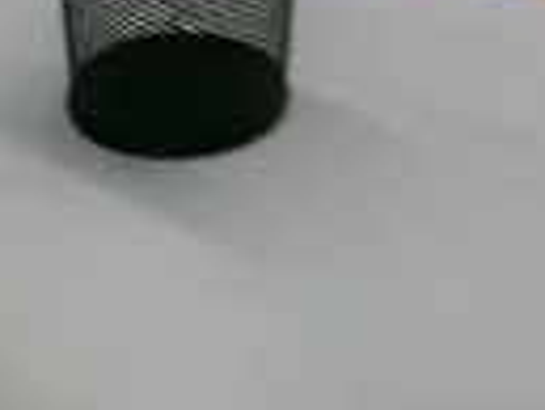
[INFO] the spot at [120, 382] camera distance: 23 centimeters
[INFO] the spot at [95, 399]–the spot at [538, 86] distance: 22 centimeters
[INFO] distance the spot at [107, 137] to the spot at [441, 82]: 13 centimeters
[INFO] depth to the spot at [95, 399]: 23 centimeters
[INFO] depth separation the spot at [73, 374] to the spot at [441, 82]: 13 centimeters
[INFO] the spot at [120, 382] / the spot at [420, 150] distance: 14 centimeters
[INFO] depth at the spot at [107, 137]: 32 centimeters
[INFO] the spot at [420, 150] camera range: 33 centimeters
